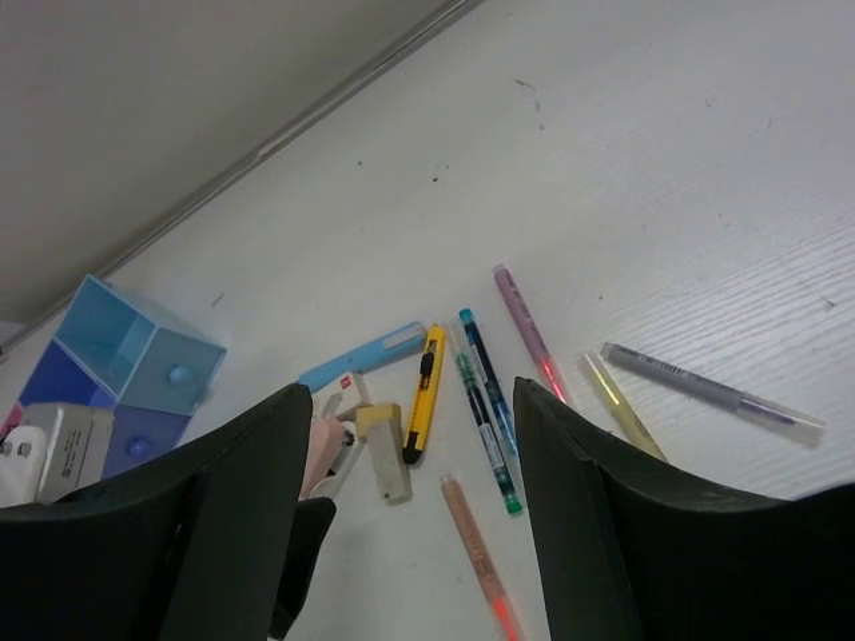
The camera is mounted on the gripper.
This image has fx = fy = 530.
Q1. If only the white eraser at (342, 397) can be moved, which way, right or left, should it go in the camera image to line up with the gripper?
(a) right (b) left
A1. a

Q2. Which way should I slide the picture under the crop box to centre the white cardboard staple box at (78, 430), left or right?
(a) right (b) left
A2. a

